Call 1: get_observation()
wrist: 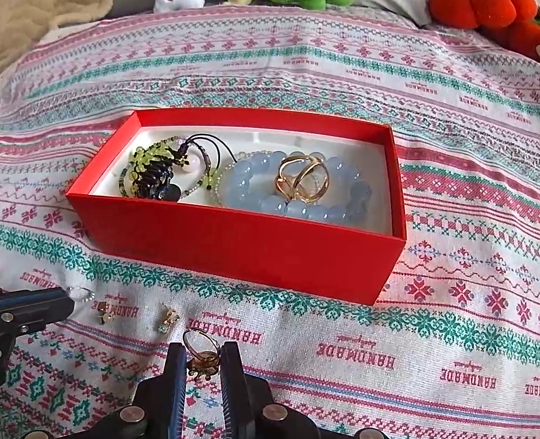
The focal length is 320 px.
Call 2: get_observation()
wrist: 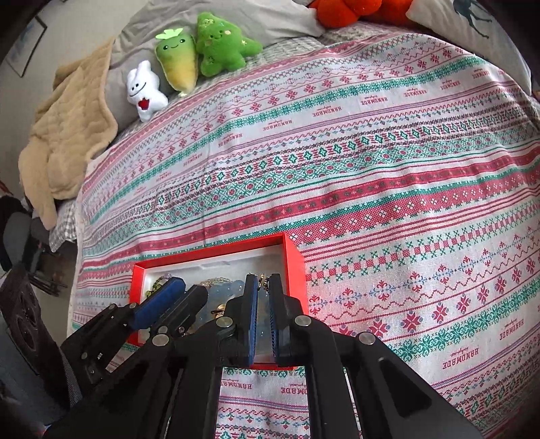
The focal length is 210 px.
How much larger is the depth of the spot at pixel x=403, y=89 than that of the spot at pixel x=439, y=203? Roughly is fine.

50 mm

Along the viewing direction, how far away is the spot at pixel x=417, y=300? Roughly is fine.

124 mm

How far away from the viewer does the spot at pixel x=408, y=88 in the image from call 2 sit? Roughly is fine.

190 mm

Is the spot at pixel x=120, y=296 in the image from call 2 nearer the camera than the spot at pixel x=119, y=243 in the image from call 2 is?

yes

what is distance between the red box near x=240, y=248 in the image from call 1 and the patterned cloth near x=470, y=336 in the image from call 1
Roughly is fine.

143 mm

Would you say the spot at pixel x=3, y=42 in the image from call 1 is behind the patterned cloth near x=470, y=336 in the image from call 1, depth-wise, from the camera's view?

yes

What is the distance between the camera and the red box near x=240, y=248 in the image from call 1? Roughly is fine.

156 mm

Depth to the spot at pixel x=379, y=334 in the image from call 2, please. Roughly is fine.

128 mm

